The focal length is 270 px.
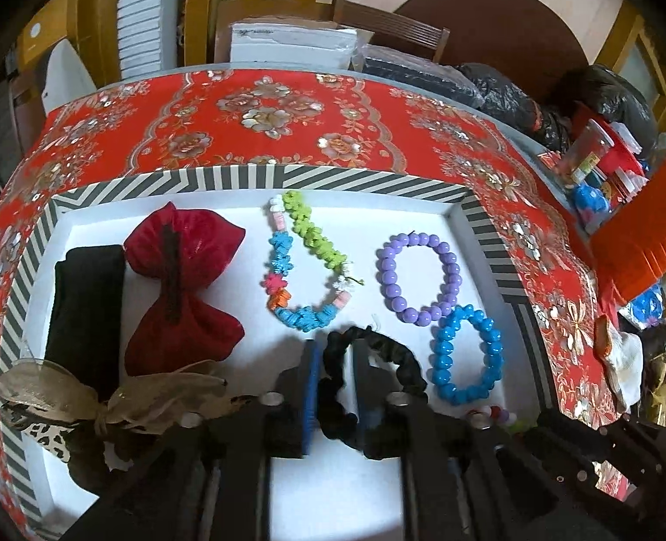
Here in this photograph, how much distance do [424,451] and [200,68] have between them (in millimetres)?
497

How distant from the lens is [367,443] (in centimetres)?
6.5

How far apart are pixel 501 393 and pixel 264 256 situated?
18.1 cm

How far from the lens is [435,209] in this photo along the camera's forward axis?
0.206 metres

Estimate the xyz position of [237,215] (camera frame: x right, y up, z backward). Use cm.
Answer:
(-6.3, 3.7, -16.7)

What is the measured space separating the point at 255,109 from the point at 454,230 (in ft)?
0.814

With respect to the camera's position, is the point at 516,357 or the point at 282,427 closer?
the point at 282,427

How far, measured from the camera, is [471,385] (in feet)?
0.453

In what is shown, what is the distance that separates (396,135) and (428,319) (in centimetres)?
23.1

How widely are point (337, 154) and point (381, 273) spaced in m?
0.131

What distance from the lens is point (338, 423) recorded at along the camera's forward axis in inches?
4.33

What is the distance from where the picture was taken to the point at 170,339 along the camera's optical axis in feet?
0.337

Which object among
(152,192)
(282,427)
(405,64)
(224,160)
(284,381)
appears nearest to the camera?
(282,427)

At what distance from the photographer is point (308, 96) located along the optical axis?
297 mm

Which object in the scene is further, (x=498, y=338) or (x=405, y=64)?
(x=405, y=64)

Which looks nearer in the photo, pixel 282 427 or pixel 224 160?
pixel 282 427

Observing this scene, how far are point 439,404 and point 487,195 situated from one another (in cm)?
24.2

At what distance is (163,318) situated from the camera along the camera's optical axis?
10.8cm

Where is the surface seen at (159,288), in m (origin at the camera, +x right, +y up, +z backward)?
(-0.101, -0.010, -0.132)

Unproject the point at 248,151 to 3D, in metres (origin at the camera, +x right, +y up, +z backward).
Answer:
(-0.075, 0.106, -0.213)

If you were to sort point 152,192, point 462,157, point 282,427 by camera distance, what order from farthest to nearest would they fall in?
1. point 462,157
2. point 152,192
3. point 282,427

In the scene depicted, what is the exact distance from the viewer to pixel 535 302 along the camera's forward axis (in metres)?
0.196

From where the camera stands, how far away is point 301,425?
0.071 metres
